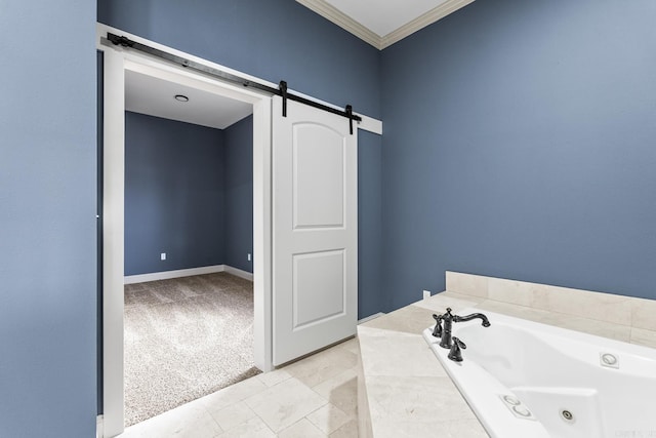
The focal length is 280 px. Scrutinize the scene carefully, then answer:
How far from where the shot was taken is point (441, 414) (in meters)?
0.91

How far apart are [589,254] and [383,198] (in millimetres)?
1647

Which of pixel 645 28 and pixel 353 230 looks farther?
pixel 353 230

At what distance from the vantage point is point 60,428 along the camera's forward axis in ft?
3.62

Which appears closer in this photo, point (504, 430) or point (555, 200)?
point (504, 430)

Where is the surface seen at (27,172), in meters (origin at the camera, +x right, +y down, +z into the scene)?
(-1.13, -0.17, 1.07)

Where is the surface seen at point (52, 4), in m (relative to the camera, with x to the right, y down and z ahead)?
(-1.07, -0.83, 1.10)

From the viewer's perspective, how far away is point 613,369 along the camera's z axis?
1.23 m

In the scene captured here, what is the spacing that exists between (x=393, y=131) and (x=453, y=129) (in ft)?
2.09

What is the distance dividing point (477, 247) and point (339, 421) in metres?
1.56

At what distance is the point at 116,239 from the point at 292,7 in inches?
82.9

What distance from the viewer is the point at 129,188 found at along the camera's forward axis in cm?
464

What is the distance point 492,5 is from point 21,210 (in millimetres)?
3031

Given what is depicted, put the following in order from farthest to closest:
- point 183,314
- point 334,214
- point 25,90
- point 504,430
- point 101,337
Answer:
point 183,314 > point 334,214 > point 101,337 > point 25,90 > point 504,430

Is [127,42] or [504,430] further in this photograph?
[127,42]

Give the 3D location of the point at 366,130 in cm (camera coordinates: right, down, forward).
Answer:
(38, -87, 282)

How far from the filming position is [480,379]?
1043 mm

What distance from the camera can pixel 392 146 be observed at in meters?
2.86

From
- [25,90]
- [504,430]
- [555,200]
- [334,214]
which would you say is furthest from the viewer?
[334,214]

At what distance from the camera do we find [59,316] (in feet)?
3.64

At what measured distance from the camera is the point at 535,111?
1.92 meters

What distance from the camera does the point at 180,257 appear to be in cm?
513

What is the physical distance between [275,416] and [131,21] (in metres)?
2.32
